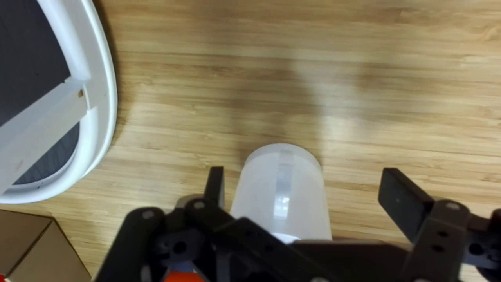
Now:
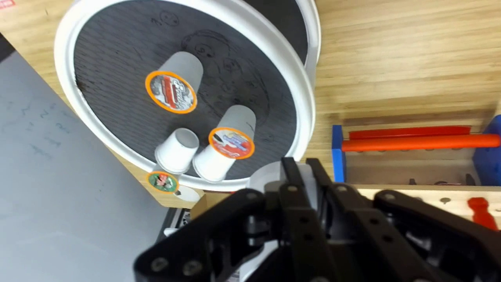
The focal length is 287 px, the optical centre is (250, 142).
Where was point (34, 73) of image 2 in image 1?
out of view
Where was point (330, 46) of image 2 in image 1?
[144, 90]
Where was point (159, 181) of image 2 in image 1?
out of view
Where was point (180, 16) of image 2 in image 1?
out of view
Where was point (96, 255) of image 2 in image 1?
out of view
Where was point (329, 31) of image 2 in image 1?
[138, 59]
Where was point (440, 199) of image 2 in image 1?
out of view
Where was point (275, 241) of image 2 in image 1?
moved
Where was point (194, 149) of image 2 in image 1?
out of view
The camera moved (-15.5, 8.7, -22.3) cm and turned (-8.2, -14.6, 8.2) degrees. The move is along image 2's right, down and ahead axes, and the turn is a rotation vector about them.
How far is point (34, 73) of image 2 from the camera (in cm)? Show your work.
In image 1: out of view, so can't triangulate
Depth ~ 113.2 cm
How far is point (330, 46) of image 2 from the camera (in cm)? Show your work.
In image 1: (144, 90)
Lens distortion: small
Corrected for the turn = (144, 90) rotated by (8.2, 14.6, -8.2) degrees = (210, 61)
Disparity in x = 210 - 330 = -120 px
Pixels from centre = 210 - 250 = -40 px
Depth = (focal length * move right - pixels from centre * move ahead) / disparity = (287 * (-15.5) - (-40) * (-22.3)) / (-120) = (-4448.5 - 892) / (-120) = -5340.5 / (-120) = 44.5 cm
